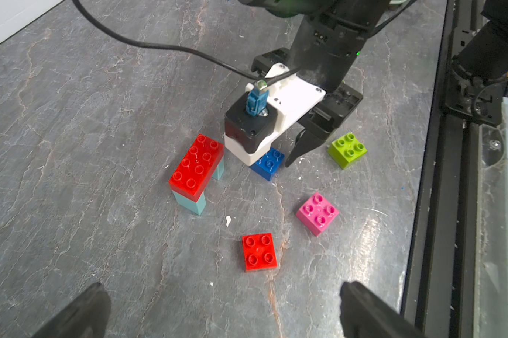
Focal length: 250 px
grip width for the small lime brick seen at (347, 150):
4 centimetres
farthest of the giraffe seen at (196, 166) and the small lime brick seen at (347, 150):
the small lime brick
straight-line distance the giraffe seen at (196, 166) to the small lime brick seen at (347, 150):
19 centimetres
